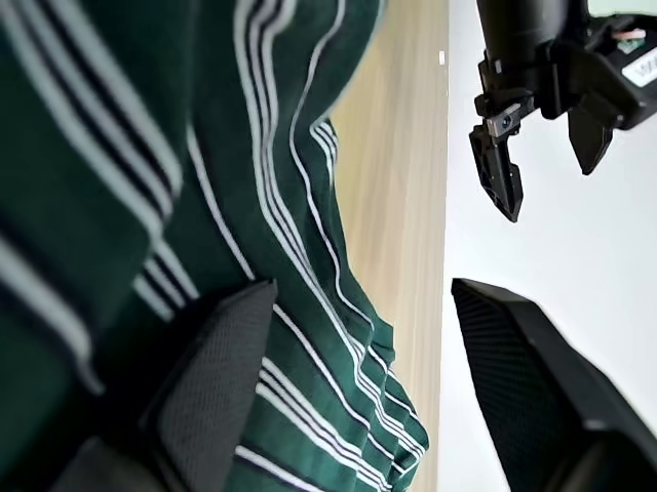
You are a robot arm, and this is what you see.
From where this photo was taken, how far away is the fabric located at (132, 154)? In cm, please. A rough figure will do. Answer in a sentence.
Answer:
In this image, the depth of the fabric located at (132, 154) is roughly 7 cm.
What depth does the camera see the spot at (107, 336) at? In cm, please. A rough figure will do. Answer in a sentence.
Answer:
The spot at (107, 336) appears at a camera distance of 7 cm.
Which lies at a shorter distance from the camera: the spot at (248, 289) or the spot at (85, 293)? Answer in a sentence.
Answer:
Of the spot at (248, 289) and the spot at (85, 293), the camera is closer to the spot at (85, 293).
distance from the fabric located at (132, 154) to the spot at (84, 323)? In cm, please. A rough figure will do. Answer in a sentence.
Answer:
In the real scene, the fabric located at (132, 154) and the spot at (84, 323) are separated by 4 cm, point to point.
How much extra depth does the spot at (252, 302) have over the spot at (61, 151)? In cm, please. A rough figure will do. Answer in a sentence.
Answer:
The depth gap between the spot at (61, 151) and the farther spot at (252, 302) is 3 cm.
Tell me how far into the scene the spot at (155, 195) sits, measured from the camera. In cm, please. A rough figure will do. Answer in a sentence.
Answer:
The distance from the camera to the spot at (155, 195) is 7 cm.
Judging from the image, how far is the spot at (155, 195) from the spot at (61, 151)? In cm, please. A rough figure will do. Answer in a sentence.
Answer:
Between the spot at (155, 195) and the spot at (61, 151), the distance is 2 cm.
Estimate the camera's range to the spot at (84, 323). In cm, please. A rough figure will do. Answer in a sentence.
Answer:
In camera coordinates, the spot at (84, 323) has a depth of 6 cm.
